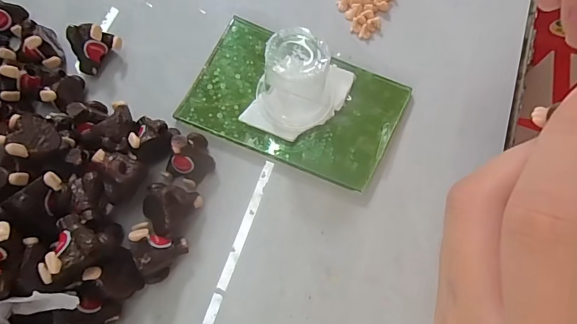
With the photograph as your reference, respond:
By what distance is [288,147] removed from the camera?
18.8cm

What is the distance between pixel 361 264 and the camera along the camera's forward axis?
0.18 metres

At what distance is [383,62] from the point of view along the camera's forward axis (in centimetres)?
21.4

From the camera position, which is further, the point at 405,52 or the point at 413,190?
the point at 405,52

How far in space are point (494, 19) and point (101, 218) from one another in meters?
0.23

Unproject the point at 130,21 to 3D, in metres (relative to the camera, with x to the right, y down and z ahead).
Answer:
(-0.089, -0.080, 0.219)

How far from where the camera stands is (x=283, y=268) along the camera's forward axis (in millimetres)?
176

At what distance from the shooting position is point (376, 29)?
219mm

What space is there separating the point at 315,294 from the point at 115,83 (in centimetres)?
14.9

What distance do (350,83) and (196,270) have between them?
0.12 meters

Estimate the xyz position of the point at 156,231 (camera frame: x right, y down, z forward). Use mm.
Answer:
(-59, 31, 171)

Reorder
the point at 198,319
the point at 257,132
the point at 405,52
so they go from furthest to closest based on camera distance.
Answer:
the point at 405,52 → the point at 257,132 → the point at 198,319

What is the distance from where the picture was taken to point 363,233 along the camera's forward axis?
0.592ft

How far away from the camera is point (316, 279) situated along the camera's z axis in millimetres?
174

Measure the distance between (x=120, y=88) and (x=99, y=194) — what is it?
0.07 m

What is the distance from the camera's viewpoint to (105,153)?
0.559 feet

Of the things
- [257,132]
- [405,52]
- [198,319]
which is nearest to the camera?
[198,319]

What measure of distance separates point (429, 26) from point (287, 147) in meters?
0.11

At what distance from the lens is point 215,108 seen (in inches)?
7.71

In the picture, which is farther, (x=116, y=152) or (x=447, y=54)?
(x=447, y=54)

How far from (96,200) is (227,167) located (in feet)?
0.20

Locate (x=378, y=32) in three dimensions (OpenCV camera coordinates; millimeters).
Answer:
(51, -73, 218)

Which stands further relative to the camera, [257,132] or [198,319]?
[257,132]
